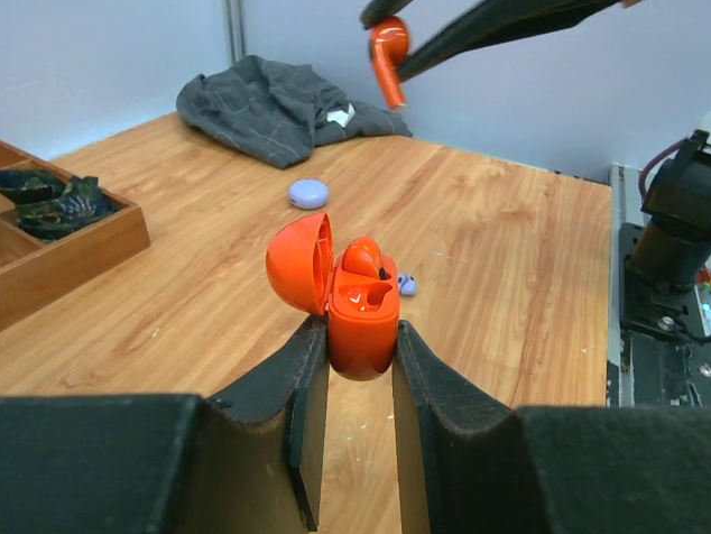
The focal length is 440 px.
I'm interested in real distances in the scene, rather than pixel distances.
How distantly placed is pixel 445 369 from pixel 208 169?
570 millimetres

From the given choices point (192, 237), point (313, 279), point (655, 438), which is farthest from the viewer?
point (192, 237)

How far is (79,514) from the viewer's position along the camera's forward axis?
2.9cm

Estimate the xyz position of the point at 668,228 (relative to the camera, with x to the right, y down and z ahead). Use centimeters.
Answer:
(30.3, -3.7, 41.4)

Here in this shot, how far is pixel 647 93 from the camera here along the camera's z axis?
635mm

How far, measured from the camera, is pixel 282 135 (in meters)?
0.64

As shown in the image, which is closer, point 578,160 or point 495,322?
point 495,322

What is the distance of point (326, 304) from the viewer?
0.12 m

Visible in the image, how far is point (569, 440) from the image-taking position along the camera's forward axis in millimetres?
31

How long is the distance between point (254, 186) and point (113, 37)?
337mm

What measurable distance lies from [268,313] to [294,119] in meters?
0.39

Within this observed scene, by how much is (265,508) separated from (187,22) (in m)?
0.88

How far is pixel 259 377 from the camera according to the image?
0.297 ft

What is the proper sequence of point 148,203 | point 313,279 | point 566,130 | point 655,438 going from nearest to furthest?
point 655,438 → point 313,279 → point 148,203 → point 566,130

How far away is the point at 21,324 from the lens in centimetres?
36.5

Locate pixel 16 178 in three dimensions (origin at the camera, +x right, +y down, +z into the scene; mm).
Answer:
(-297, -77, 385)

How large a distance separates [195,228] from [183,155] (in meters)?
0.19

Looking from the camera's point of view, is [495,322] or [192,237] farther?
[192,237]

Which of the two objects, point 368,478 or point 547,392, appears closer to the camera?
point 368,478

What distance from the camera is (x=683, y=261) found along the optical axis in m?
0.42

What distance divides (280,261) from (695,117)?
2.476ft

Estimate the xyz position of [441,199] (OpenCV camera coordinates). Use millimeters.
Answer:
(113, -89, 577)

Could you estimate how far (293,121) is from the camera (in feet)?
2.22
